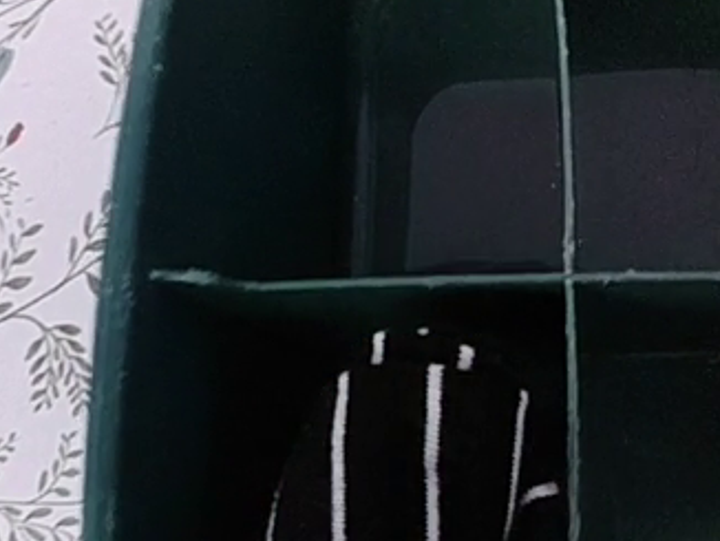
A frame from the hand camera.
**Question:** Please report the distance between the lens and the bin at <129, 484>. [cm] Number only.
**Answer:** 9.7

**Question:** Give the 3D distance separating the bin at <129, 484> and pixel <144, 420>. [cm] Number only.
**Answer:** 0.9

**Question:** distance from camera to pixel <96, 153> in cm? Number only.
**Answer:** 21.8

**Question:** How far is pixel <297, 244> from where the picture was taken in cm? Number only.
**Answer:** 15.3

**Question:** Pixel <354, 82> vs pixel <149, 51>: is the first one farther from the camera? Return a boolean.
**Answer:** True

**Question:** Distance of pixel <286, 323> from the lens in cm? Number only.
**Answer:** 12.5

